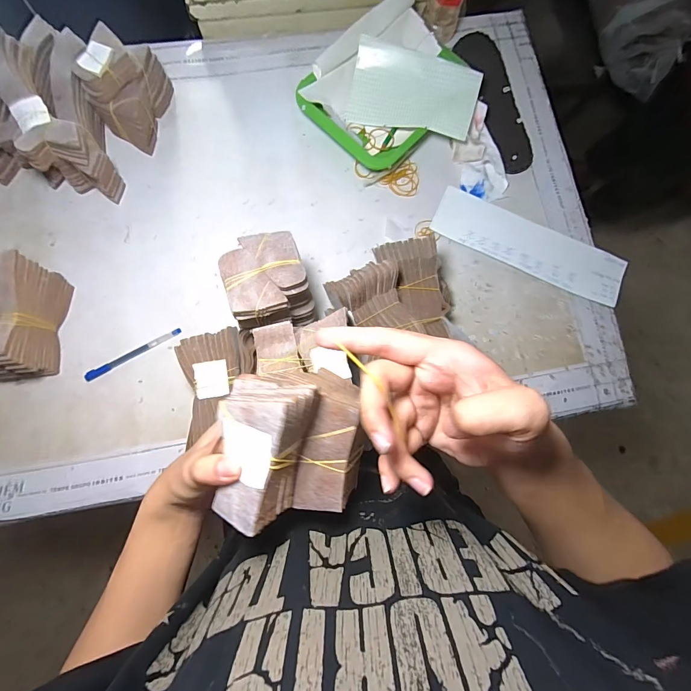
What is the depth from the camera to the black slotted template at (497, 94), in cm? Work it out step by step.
Edge pixels: (469, 33), (528, 168)
True size across the line of sight: about 25.8 cm
Size in the image = sqrt((528 - 469)^2 + (168 - 33)^2) = 147 px
Focal length: about 360 px
Distance = focal length * true size / size in the image = 360 * 25.8 / 147 = 63.2 cm
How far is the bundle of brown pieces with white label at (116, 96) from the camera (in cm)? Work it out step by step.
Edge pixels: (76, 58), (165, 111)
True size across the line of sight: about 15.4 cm
Size in the image = sqrt((165 - 76)^2 + (111 - 58)^2) = 104 px
Distance = focal length * true size / size in the image = 360 * 15.4 / 104 = 53.3 cm
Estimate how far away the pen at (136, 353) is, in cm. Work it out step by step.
Edge pixels: (84, 379), (181, 330)
True size across the line of sight: about 15.8 cm
Size in the image = sqrt((181 - 84)^2 + (379 - 330)^2) = 109 px
Distance = focal length * true size / size in the image = 360 * 15.8 / 109 = 52.2 cm
